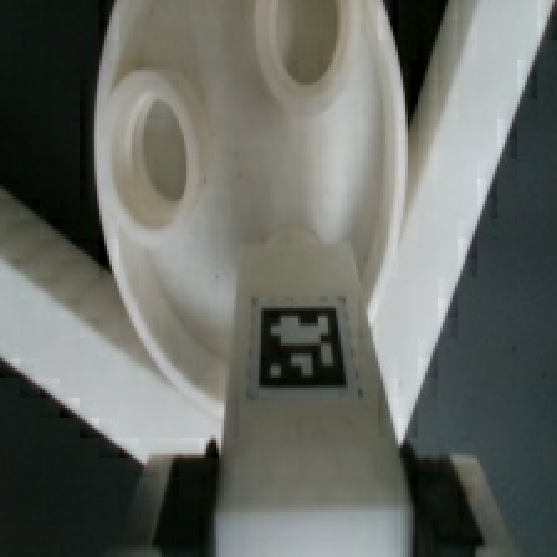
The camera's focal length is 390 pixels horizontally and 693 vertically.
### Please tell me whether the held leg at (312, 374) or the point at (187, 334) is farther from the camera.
The point at (187, 334).

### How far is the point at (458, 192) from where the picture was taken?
Approximately 5.0 in.

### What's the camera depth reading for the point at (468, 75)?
Approximately 4.8 in.

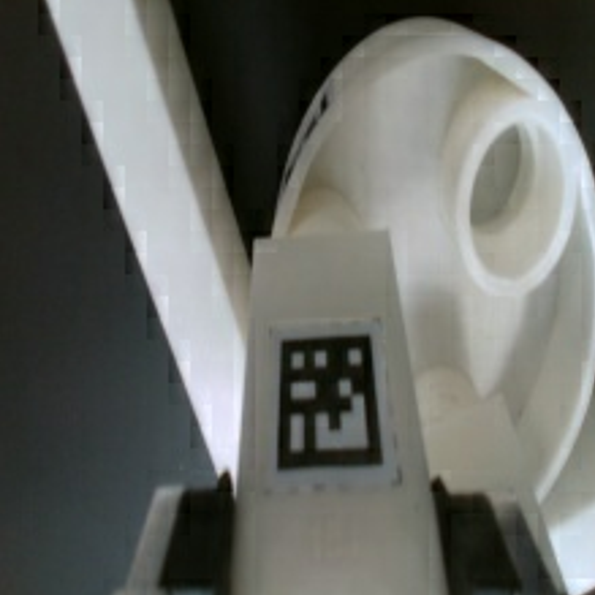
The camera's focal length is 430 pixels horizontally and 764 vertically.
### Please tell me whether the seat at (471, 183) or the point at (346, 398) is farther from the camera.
The seat at (471, 183).

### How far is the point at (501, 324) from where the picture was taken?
Approximately 5.9 in.

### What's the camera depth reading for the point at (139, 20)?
Approximately 4.3 in.

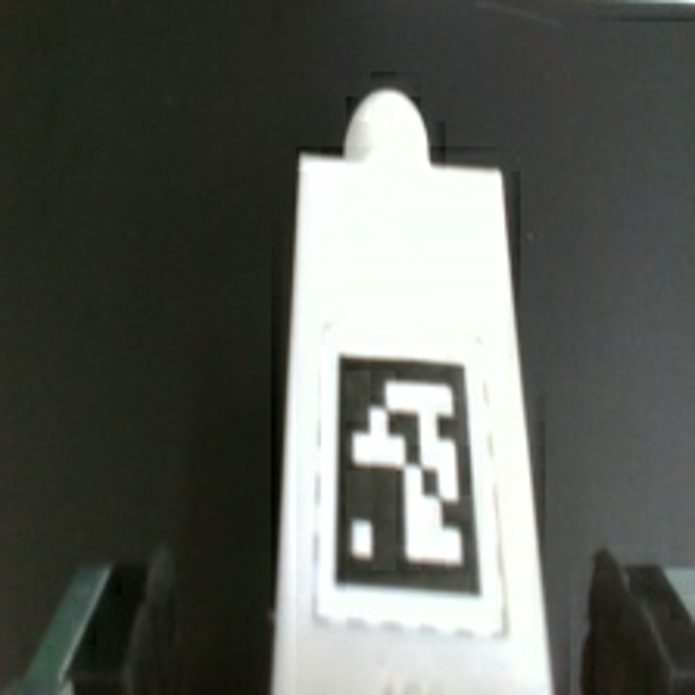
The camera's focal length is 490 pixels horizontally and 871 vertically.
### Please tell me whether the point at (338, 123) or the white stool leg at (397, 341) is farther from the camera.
The point at (338, 123).

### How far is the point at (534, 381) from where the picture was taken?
Approximately 4.5 in.

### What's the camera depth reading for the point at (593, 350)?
Approximately 4.6 in.

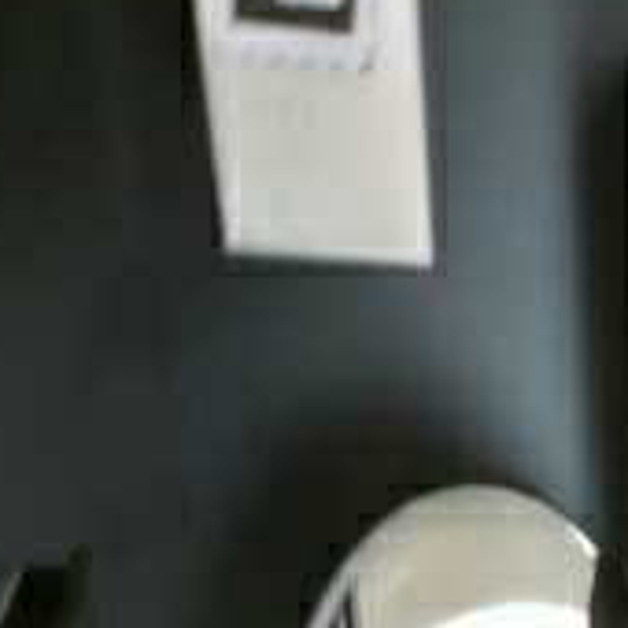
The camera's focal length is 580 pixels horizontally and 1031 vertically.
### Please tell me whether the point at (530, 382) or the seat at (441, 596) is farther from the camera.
The point at (530, 382).

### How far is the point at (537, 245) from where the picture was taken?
Approximately 5.4 in.

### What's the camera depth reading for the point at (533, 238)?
Approximately 5.3 in.

